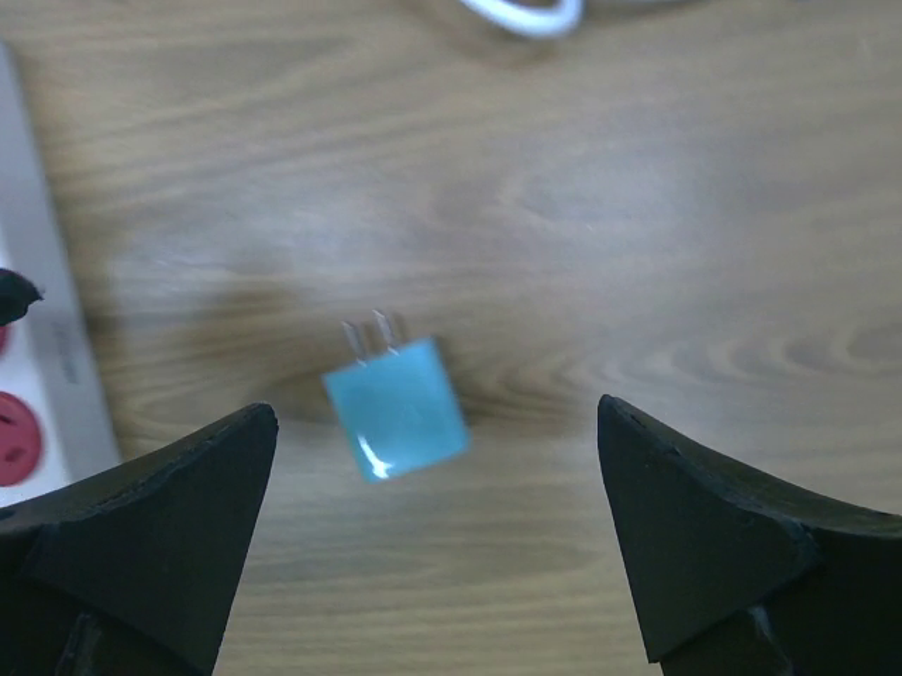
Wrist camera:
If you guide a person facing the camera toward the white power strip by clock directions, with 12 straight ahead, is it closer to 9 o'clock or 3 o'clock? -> 3 o'clock
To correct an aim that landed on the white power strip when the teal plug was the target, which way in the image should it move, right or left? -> Right
